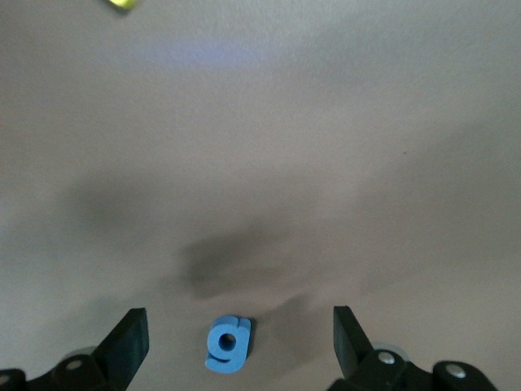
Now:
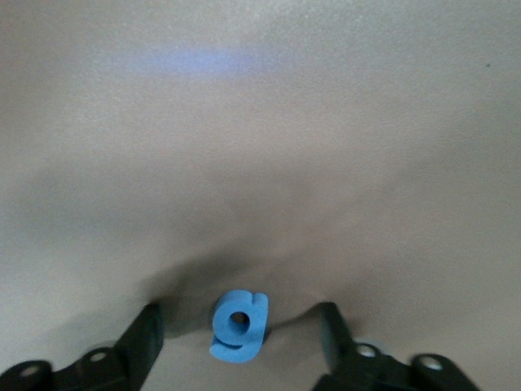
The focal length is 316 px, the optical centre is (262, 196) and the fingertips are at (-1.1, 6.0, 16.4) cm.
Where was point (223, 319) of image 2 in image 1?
[215, 339]
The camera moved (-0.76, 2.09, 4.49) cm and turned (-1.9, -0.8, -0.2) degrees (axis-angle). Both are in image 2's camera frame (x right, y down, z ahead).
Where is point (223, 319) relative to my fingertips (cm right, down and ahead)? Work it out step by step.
Same point in image 1: (215, 339)
Lens distortion: small
With the camera's turn undone = (215, 339) rotated by (1.9, 0.8, 0.2) degrees = (220, 326)
Disparity in y = 326 - 319 = 7 px, too small to triangulate
Estimated depth ≈ 13.7 cm
Right of the camera = (x - centre x) · depth / focal length = (223 - 262) · 13.7 / 316 = -1.7 cm
Down from the camera = (y - centre y) · depth / focal length = (319 - 196) · 13.7 / 316 = 5.3 cm
Offset = (right, down, depth) - fingertips = (-1.7, 5.3, 13.7) - (-1.1, 6.0, 16.4) = (-0.6, -0.7, -2.7) cm
Between the fingers? maybe
